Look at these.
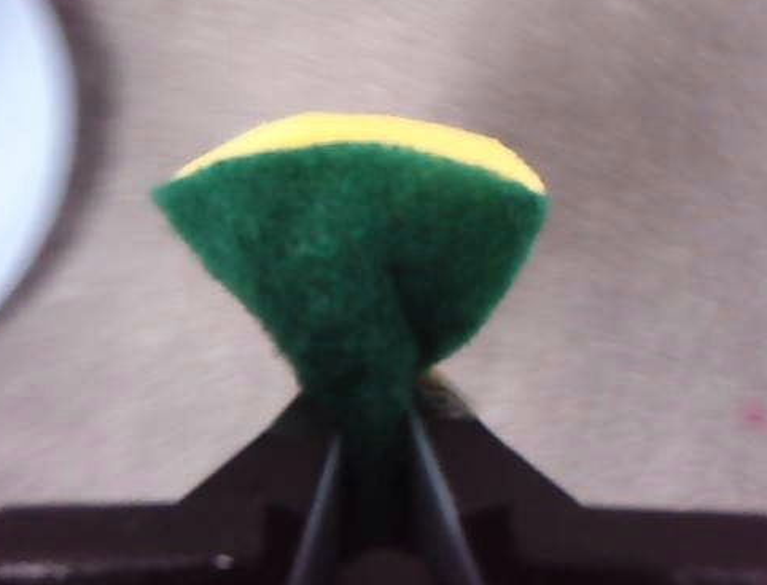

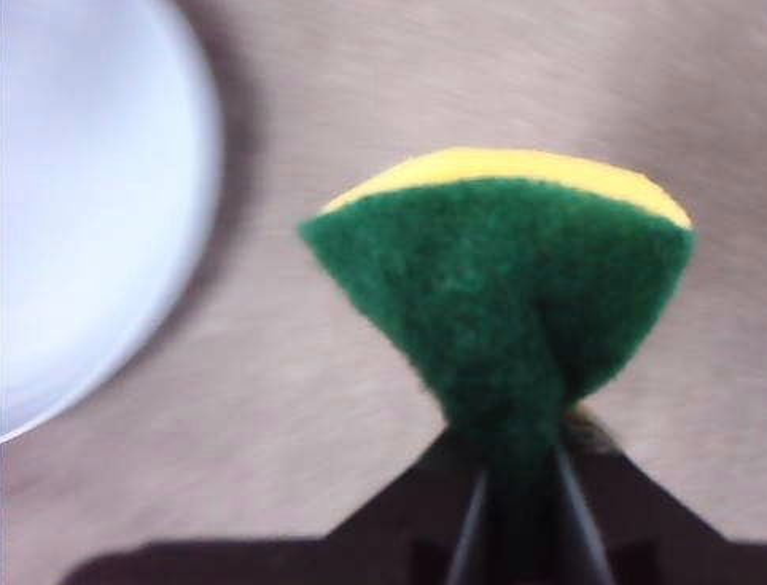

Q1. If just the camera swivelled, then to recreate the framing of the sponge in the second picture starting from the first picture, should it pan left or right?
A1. Left

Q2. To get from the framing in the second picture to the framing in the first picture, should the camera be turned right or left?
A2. Right

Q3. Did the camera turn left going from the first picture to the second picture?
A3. Yes

